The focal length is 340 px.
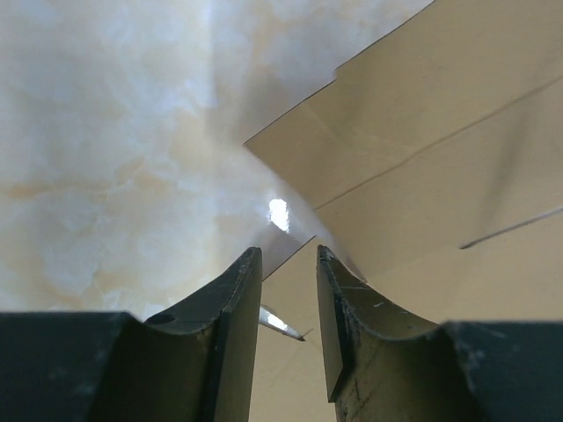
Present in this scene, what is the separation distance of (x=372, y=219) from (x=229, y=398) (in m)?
0.147

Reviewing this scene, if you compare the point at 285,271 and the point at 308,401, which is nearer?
the point at 285,271

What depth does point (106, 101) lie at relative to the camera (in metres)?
0.174

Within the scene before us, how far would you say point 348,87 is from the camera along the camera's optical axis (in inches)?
5.82

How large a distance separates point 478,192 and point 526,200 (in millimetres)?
25

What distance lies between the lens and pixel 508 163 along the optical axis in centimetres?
16.4

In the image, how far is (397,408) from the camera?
46 mm

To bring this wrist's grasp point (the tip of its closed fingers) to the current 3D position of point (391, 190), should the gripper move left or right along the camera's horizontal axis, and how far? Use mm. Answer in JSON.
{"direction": "right", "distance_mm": 55}

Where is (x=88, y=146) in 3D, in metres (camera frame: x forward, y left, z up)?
(0.173, 0.100, 0.033)

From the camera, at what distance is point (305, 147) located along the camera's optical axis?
0.176 m

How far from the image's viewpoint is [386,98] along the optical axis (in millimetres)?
149

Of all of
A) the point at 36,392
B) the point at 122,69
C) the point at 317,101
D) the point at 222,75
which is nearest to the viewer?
the point at 36,392

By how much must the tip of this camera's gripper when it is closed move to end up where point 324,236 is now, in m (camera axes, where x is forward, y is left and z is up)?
(0.088, -0.025, 0.002)

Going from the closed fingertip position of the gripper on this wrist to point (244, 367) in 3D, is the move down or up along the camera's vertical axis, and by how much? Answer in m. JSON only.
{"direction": "down", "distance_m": 0.022}

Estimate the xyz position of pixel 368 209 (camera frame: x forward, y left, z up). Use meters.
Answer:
(0.196, -0.047, 0.001)

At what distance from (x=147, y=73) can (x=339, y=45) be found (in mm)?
124

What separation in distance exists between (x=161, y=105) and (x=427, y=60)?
0.134 m

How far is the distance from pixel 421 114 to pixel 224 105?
4.28 inches

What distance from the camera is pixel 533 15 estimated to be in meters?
0.122

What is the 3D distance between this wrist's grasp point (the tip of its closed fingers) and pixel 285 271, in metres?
0.060

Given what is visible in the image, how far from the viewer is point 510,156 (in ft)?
0.527

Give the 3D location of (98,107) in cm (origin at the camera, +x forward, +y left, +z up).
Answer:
(17.3, 9.6, 5.3)

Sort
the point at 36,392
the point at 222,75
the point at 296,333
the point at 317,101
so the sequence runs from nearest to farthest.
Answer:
1. the point at 36,392
2. the point at 317,101
3. the point at 222,75
4. the point at 296,333

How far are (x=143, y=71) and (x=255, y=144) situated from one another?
0.071 m

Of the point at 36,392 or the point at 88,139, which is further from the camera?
the point at 88,139

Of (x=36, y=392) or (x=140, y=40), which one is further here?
(x=140, y=40)

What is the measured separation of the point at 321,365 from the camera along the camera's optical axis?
0.242 m
